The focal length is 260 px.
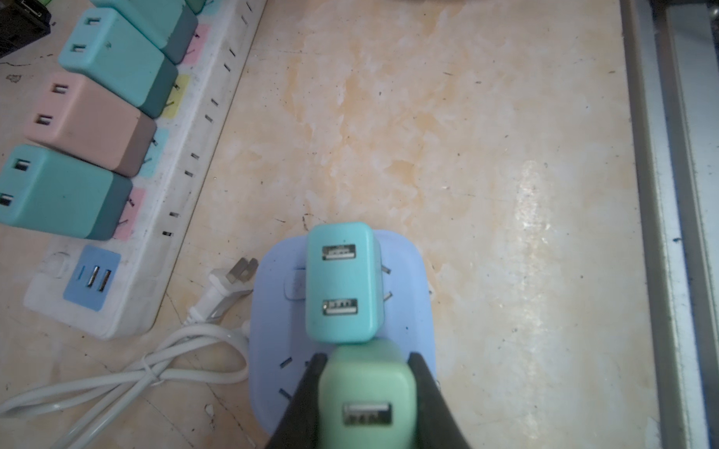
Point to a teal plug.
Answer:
(341, 280)

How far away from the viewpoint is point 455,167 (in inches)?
6.71

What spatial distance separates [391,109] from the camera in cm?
18.9

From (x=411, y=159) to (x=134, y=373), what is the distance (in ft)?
0.728

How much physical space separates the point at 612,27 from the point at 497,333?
0.673 ft

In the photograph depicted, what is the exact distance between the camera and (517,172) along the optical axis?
16.2 cm

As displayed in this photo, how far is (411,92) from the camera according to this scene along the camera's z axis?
0.618ft

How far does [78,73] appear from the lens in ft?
0.499

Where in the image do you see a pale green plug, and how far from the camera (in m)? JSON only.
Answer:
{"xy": [366, 393], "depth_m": 0.068}

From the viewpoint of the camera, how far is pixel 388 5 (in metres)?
0.208

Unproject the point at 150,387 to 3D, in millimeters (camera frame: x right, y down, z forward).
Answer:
(-141, 103, 183)

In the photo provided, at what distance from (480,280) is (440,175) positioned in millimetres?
67

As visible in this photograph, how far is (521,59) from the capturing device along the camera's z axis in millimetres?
176

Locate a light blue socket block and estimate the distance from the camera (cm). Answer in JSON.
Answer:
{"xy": [408, 297], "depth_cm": 13.1}

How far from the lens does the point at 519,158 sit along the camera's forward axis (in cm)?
16.3

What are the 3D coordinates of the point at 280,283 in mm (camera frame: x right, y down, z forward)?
(-42, 29, 142)

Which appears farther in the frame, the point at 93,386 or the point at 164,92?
the point at 164,92

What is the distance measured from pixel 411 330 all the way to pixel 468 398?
56mm

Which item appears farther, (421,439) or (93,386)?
(93,386)

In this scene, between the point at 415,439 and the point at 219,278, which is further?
the point at 219,278

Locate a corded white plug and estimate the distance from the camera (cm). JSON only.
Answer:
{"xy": [227, 284], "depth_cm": 15.8}
